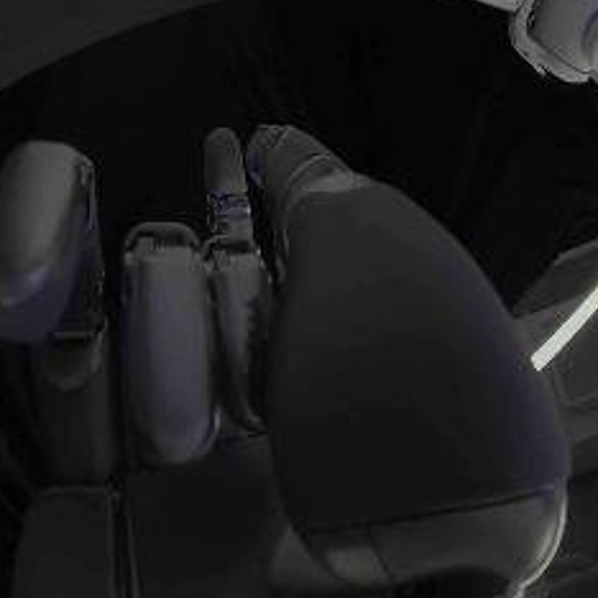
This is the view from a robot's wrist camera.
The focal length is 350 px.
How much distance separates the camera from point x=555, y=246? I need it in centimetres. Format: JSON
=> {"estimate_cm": 111.6}
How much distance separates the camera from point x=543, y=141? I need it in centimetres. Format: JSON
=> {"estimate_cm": 89.7}
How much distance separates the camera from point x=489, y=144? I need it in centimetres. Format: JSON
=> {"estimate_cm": 89.9}
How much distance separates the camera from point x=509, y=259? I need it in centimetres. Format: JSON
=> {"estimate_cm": 110.0}
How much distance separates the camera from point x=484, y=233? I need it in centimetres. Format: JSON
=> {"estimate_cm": 103.5}
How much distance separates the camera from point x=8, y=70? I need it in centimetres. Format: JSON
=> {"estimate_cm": 20.9}
